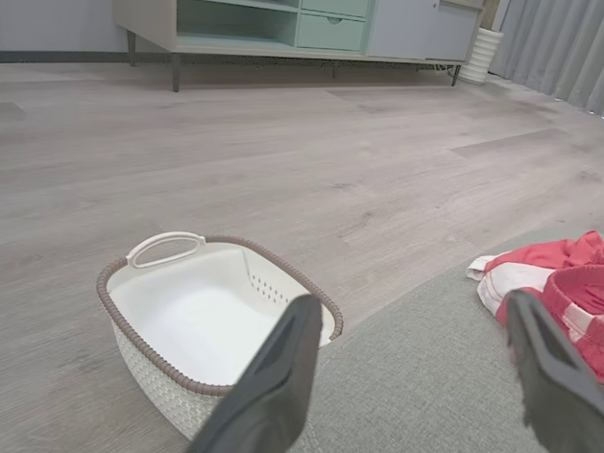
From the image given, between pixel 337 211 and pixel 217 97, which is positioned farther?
pixel 217 97

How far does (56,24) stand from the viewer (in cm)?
196.1

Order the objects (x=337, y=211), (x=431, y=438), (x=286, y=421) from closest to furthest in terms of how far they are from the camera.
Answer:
(x=286, y=421) → (x=431, y=438) → (x=337, y=211)

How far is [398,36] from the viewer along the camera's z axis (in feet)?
8.318

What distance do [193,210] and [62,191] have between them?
0.906 ft

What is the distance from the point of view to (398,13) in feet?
8.033

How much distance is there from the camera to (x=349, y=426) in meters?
0.260

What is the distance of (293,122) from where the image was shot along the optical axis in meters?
1.854

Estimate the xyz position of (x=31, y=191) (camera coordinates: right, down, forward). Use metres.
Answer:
(-0.571, -0.071, 1.158)

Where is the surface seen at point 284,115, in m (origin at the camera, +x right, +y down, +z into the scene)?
(-0.058, -0.428, 1.921)

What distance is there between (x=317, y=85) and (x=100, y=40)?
91.7 cm

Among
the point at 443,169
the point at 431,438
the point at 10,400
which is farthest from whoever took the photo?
the point at 443,169

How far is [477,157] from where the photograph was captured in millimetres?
1855

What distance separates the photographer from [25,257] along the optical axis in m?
0.950

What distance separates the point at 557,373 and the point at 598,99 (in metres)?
4.102

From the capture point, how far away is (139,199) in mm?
1193

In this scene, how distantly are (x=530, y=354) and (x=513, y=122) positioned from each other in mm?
2786

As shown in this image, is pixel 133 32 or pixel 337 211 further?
pixel 133 32

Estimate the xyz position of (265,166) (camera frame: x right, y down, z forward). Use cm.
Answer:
(-10.0, -17.4, 146.0)

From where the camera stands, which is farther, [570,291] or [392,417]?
[570,291]

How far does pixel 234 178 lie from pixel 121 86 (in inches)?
30.66

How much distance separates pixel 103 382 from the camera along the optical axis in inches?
28.02

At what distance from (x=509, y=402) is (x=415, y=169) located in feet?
4.663
